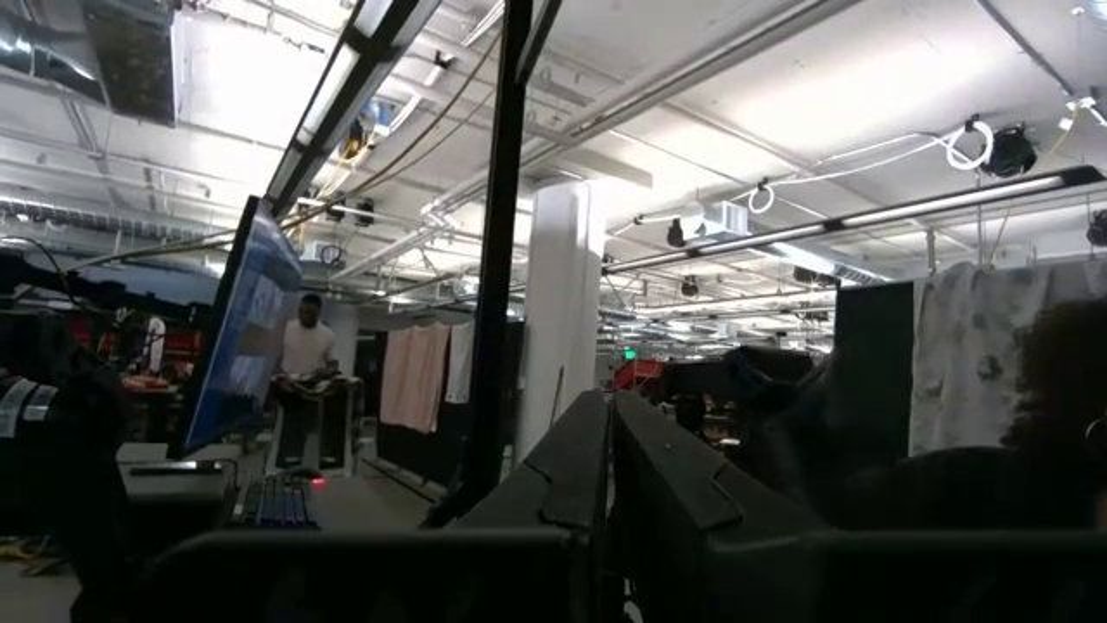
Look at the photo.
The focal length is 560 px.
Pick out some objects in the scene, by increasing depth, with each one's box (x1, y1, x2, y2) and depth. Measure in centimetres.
computer monitor: [168, 197, 303, 459]; 106.1 cm
black keyboard: [232, 474, 318, 530]; 116.3 cm
white cloth: [910, 261, 1107, 455]; 207.4 cm
metal air duct: [0, 0, 183, 126]; 298.4 cm
white pillar: [514, 182, 605, 462]; 455.1 cm
metal air duct: [0, 197, 211, 242]; 486.2 cm

